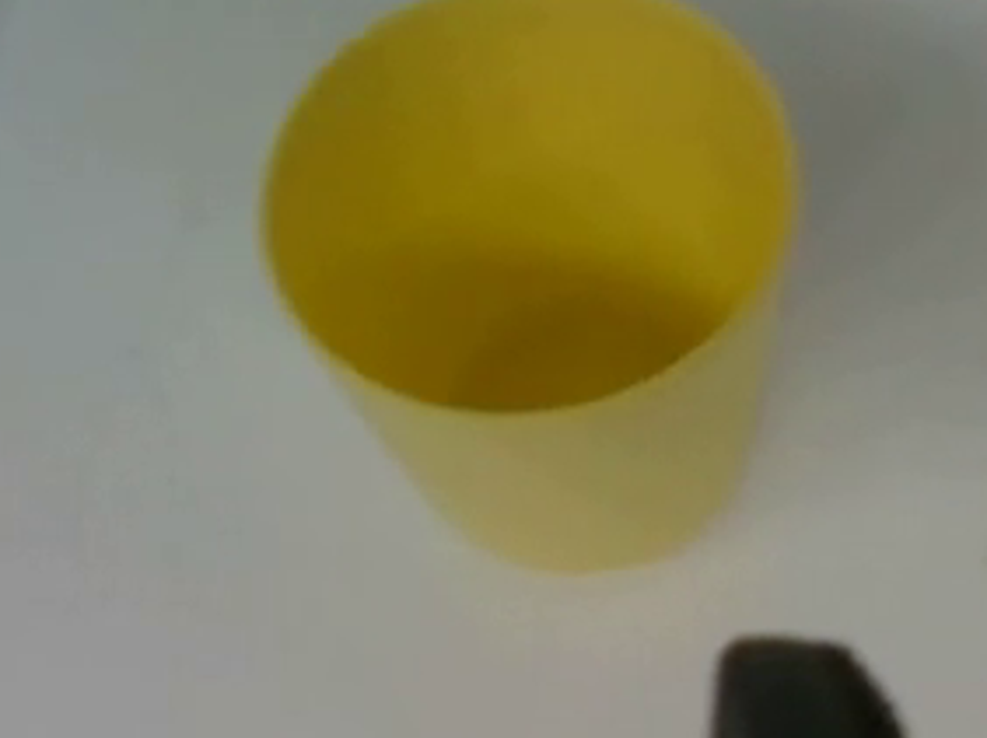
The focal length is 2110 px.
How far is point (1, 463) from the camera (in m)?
0.402
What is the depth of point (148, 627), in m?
0.380
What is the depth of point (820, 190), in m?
0.398
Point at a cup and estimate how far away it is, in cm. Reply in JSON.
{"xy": [530, 197], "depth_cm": 36.7}
